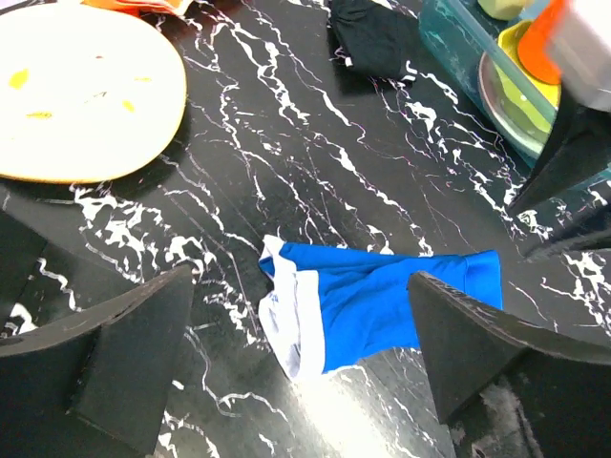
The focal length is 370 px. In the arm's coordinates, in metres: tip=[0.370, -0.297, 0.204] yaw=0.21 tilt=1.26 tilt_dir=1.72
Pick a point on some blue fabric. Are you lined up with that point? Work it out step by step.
Blue fabric: pixel (366, 310)
Spot straight below the gripper: (260, 335)
Gap right in the picture ≈ 0.083 m
Gap up in the picture ≈ 0.018 m
Picture right, in the arm's axes = (cos(yaw), sin(yaw)) = (cos(0.21), sin(0.21)) = (0.978, 0.208)
Picture up, in the arm's axes = (-sin(yaw), cos(yaw)) = (-0.208, 0.978)
Move = gap right · picture right + gap up · picture up = 0.083 · (0.978, 0.208) + 0.018 · (-0.208, 0.978) = (0.077, 0.035) m
New position = tip + move = (0.370, -0.297) + (0.077, 0.035) = (0.447, -0.262) m
Distance to move = √(0.077² + 0.035²) = 0.085 m
Lined up (within 0.02 m)? 0.085 ≥ 0.02, so no
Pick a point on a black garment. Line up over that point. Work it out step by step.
Black garment: pixel (372, 32)
Spot straight below the gripper: (260, 335)
Gap right in the picture ≈ 0.109 m
Gap up in the picture ≈ 0.343 m
Picture right, in the arm's axes = (cos(yaw), sin(yaw)) = (cos(0.21), sin(0.21)) = (0.978, 0.208)
Picture up, in the arm's axes = (-sin(yaw), cos(yaw)) = (-0.208, 0.978)
Move = gap right · picture right + gap up · picture up = 0.109 · (0.978, 0.208) + 0.343 · (-0.208, 0.978) = (0.035, 0.358) m
New position = tip + move = (0.370, -0.297) + (0.035, 0.358) = (0.405, 0.061) m
Distance to move = √(0.035² + 0.358²) = 0.360 m
Already lined up (within 0.02 m)? 0.360 ≥ 0.02, so no
